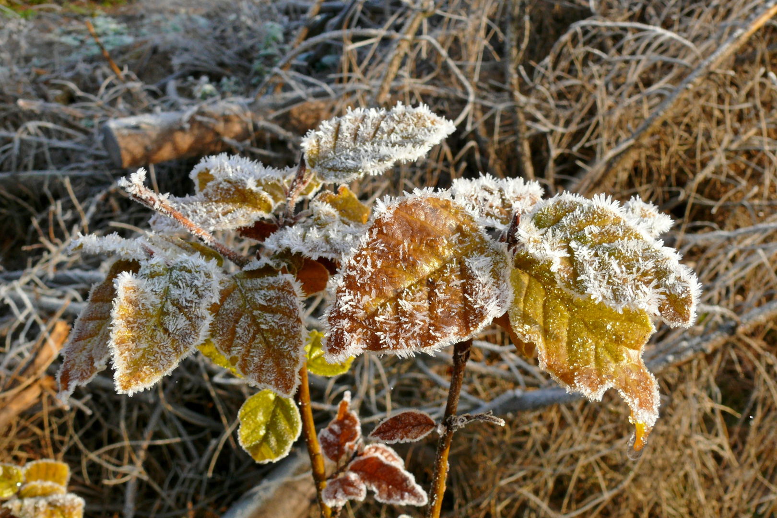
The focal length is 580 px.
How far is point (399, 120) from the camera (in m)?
0.294
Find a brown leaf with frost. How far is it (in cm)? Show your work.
Pixel: (417, 281)
Opposite edges: (324, 348), (488, 236)
Span in pixels = √((488 - 324)² + (348 - 236)²) = 199 px
Real span ≈ 7.7 cm
Depth = focal length × real span / span in pixels = 580 × 7.7 / 199 = 22.4 cm
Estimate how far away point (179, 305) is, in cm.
25.1
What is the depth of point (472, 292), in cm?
22.5
